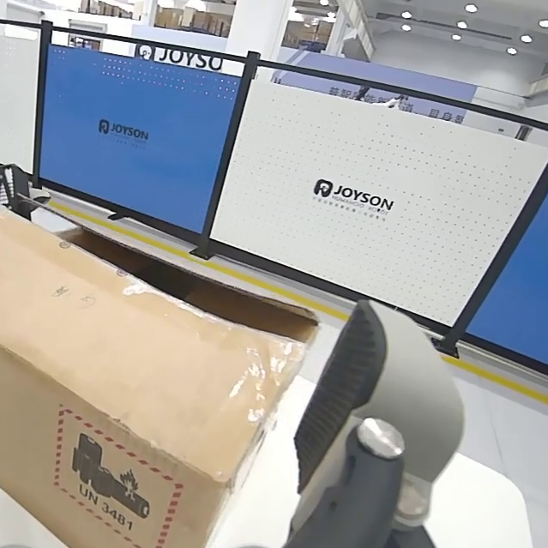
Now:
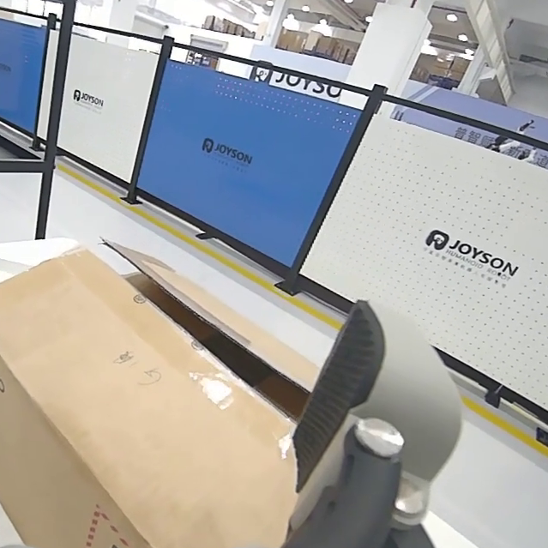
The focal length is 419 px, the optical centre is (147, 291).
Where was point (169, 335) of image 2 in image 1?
[96, 268]
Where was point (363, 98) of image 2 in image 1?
[240, 65]
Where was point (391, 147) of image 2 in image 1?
[272, 109]
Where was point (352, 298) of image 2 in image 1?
[262, 252]
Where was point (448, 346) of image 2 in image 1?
[346, 281]
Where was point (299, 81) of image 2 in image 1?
[182, 55]
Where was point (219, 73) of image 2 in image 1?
[103, 54]
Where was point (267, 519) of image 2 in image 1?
[198, 378]
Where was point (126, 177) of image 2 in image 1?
[27, 167]
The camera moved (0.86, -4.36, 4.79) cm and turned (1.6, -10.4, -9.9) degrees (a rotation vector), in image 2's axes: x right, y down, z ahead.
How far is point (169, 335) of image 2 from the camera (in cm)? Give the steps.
Same point in image 1: (96, 268)
Lens distortion: small
With the camera's turn undone = (96, 268) rotated by (-1.6, 10.4, 9.9) degrees = (176, 278)
Disparity in y = 278 − 335 = -57 px
Pixels from centre = 278 − 291 = -13 px
Depth = (focal length × move down − pixels from centre × move ahead) ÷ disparity = (419 × (-4.36) − (-13) × 4.79) ÷ (-57) = (-1826.84 − (-62.27)) ÷ (-57) = -1764.57 ÷ (-57) = 31.0 cm
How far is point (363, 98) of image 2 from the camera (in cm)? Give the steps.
Same point in image 1: (240, 65)
Lens distortion: too large to triangulate
Depth ≈ 221.7 cm
